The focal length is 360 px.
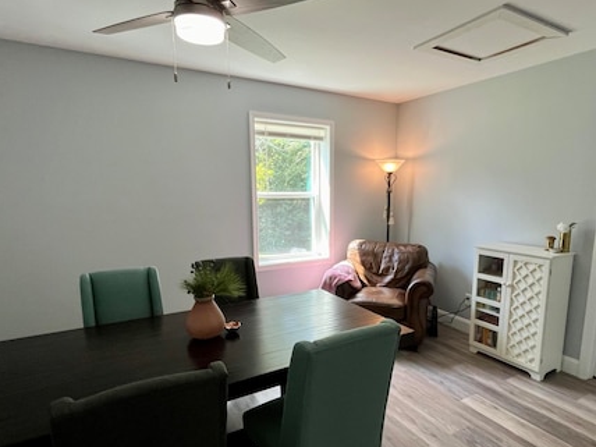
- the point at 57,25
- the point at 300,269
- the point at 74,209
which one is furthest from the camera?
the point at 300,269

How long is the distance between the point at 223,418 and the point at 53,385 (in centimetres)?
70

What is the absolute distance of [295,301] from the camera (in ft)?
7.38

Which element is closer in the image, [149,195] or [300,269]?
[149,195]

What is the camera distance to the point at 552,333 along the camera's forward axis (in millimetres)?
2602

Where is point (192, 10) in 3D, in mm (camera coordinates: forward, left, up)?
(1565, 411, 848)

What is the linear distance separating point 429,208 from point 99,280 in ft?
10.7

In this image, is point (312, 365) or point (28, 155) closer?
point (312, 365)

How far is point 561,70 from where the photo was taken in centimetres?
275

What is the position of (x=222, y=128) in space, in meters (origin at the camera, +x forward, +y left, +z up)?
(3.46, 0.67, 0.85)

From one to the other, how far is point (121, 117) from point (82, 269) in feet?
4.11

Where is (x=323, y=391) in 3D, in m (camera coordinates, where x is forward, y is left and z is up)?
(1.19, -0.09, -0.59)

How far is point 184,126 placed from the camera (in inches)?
131

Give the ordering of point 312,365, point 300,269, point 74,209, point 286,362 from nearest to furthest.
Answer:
point 312,365, point 286,362, point 74,209, point 300,269

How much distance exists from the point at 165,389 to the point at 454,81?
3.59m

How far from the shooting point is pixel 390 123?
4375 mm

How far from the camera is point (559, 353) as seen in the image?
267cm

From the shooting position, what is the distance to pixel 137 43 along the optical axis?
2770 mm

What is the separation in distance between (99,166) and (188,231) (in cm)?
85

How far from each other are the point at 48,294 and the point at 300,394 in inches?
101

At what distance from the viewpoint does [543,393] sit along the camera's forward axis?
2409 millimetres

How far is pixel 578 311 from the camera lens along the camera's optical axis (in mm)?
2619
